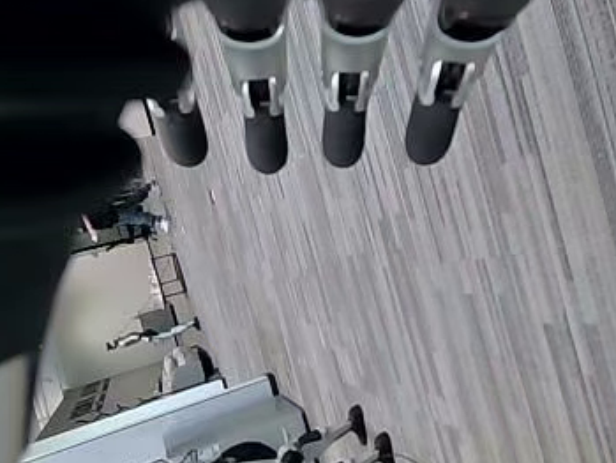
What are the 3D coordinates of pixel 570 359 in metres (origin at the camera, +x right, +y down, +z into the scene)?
(0.558, 0.275, 1.234)

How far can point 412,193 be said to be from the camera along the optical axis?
1.663 metres

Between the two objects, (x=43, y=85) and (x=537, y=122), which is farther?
(x=537, y=122)

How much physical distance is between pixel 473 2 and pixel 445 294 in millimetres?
1576

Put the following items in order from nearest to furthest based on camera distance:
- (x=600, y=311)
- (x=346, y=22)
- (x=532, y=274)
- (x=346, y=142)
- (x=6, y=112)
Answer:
(x=6, y=112) < (x=346, y=22) < (x=346, y=142) < (x=600, y=311) < (x=532, y=274)

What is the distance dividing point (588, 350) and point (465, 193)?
0.468 m

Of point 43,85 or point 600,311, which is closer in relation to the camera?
point 43,85

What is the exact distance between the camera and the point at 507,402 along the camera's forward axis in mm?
1451

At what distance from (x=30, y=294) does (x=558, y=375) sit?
4.503ft

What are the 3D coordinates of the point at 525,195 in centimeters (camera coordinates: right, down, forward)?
(46.9, -7.7, 126.3)

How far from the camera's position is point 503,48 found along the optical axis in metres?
1.239

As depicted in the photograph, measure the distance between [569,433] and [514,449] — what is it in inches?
8.59

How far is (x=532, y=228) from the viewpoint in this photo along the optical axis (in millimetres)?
1265

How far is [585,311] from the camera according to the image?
1.173 meters

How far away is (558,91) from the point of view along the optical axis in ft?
3.695

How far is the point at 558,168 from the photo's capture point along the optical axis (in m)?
1.163

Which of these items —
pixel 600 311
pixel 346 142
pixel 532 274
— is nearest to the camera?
pixel 346 142

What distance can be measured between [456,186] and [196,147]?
1369 mm

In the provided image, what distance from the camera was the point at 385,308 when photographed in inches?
76.51

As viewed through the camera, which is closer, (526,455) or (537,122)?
(537,122)

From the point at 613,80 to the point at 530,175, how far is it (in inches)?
10.41

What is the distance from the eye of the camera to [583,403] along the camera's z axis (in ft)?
4.017

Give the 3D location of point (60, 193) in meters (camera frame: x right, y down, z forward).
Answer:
(-0.029, -0.005, 0.064)
